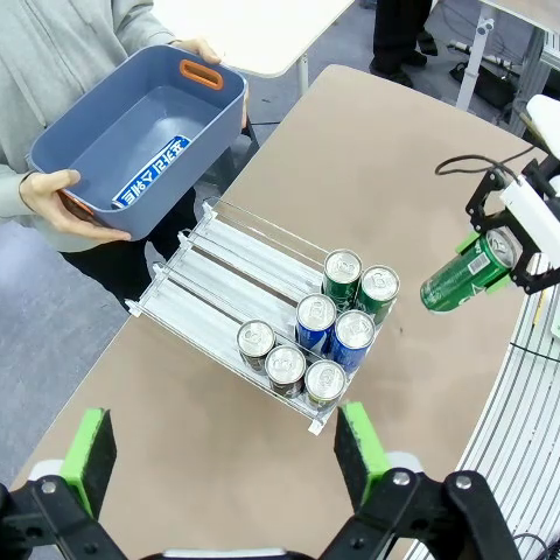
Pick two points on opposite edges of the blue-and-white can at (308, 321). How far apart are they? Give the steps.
True size ≈ 4.6 cm
Edge pixels: (296, 319), (331, 327)
Apparent size = √((331 - 296)² + (327 - 319)²) = 36 px
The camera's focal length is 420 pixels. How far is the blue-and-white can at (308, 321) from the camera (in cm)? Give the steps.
Depth = focal length × true size / apparent size = 420 × 4.6 / 36 = 53.7 cm
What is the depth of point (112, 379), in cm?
68.1
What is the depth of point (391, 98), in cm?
84.9
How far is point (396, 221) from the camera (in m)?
0.718
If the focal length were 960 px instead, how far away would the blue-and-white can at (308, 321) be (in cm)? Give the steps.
Depth = focal length × true size / apparent size = 960 × 4.6 / 36 = 122.7 cm
